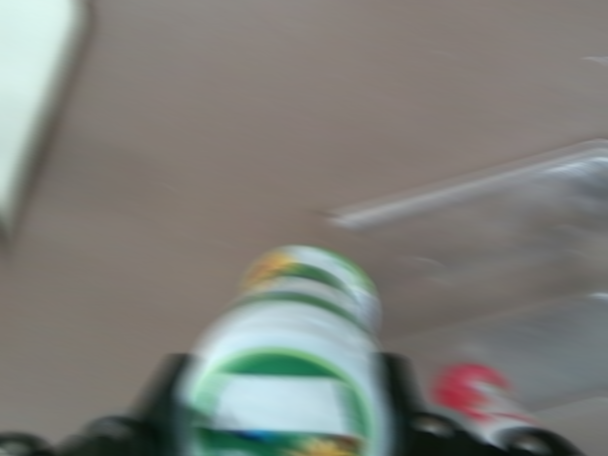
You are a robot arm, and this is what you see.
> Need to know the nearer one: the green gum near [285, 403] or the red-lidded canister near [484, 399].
It looks like the green gum is nearer.
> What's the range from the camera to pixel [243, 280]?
45 centimeters from the camera.
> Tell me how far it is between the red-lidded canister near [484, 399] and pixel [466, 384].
They're about 2 centimeters apart.
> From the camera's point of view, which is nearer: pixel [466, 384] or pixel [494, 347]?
The closer one is pixel [466, 384].
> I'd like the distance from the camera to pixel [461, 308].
45 centimeters from the camera.
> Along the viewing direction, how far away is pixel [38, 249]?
Roughly 45 centimeters.
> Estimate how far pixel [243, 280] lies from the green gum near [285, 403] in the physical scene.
Close to 32 centimeters.
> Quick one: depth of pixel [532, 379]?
Depth: 46 centimeters.
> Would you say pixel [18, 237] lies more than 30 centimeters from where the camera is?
yes
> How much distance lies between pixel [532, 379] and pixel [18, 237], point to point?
Estimated: 46 centimeters.
